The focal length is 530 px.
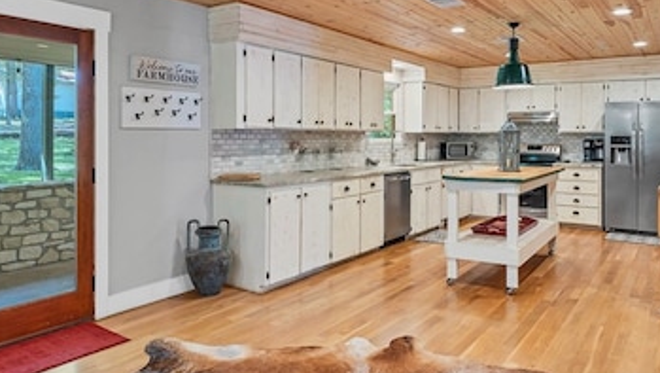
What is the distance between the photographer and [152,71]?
162 inches

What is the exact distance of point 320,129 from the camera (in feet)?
18.1

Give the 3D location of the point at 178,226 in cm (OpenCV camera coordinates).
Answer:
(-120, 31, 445)

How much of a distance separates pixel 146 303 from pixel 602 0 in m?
4.24

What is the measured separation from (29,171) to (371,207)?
10.2 ft

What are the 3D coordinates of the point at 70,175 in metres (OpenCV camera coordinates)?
(-1.74, -0.09, 3.79)

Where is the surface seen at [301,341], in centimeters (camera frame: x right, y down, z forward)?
(-16, 97, 346)

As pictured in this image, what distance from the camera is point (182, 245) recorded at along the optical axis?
449cm

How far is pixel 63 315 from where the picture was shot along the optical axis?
3.79 metres

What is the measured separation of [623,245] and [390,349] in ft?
13.2

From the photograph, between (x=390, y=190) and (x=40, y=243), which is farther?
(x=390, y=190)

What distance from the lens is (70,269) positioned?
151 inches

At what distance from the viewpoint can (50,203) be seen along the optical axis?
3.72 m

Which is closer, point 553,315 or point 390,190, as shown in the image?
point 553,315

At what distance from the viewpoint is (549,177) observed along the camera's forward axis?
5146 mm

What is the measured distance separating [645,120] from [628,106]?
0.26 metres

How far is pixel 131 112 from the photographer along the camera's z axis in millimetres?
4029

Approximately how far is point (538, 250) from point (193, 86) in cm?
353

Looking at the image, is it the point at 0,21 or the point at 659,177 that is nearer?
the point at 0,21

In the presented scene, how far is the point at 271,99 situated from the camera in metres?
4.77

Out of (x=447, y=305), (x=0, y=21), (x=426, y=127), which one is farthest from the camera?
(x=426, y=127)

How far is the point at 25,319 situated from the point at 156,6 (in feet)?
7.72

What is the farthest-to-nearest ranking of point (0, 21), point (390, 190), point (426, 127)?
point (426, 127) > point (390, 190) > point (0, 21)
